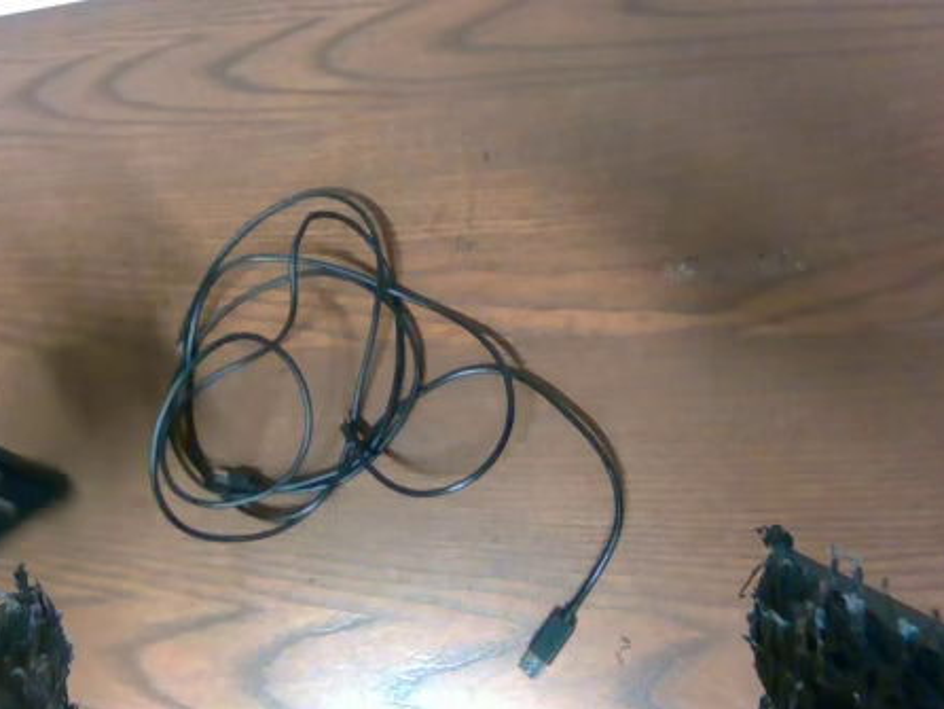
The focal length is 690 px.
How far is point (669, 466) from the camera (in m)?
0.41
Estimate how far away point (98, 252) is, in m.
0.56
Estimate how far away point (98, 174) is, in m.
0.58
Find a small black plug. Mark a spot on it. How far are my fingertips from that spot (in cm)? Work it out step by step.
Where the fingertips would meet: pixel (386, 630), depth ≈ 9.5 cm
Small black plug: pixel (555, 631), depth ≈ 40.1 cm
Forward = object depth − fingertip depth = 40.1 − 9.5 = 30.6 cm
Right of the fingertips ≈ 9.8 cm
Down from the fingertips ≈ 11.4 cm
Straight-line distance = √(forward² + right² + down²) = √(30.6² + 9.8² + 11.4²) = 34.1 cm
